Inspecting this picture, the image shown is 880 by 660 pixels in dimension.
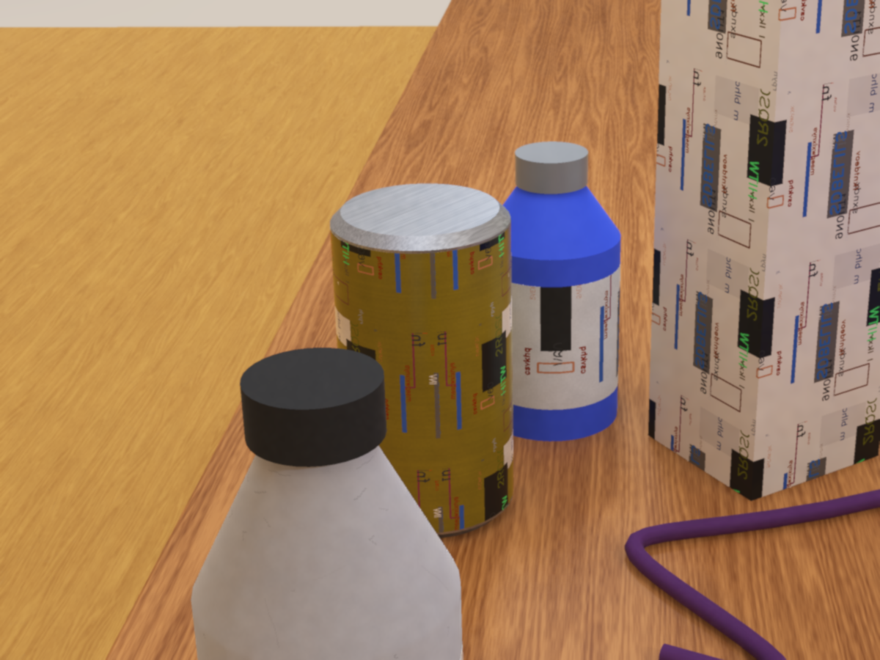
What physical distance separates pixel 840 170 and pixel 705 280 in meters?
0.066

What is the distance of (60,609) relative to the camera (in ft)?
6.286

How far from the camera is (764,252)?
0.551 metres

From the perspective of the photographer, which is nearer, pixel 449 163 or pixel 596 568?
pixel 596 568

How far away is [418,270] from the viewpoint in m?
0.526

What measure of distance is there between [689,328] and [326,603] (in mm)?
321

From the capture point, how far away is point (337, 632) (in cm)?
30.9

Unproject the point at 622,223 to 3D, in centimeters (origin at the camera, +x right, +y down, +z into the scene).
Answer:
(10.7, -6.3, 89.0)

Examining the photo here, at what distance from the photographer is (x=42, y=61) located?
465.6 centimetres

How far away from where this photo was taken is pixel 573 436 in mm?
643

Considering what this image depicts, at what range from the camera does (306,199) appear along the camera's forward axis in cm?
337.7

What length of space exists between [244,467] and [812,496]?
0.230 m

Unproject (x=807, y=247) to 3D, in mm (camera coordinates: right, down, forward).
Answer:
(136, -30, 560)

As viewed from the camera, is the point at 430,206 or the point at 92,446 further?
the point at 92,446

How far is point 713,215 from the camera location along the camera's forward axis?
57.1 centimetres

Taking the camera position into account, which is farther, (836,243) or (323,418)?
(836,243)

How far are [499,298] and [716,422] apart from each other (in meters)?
0.114
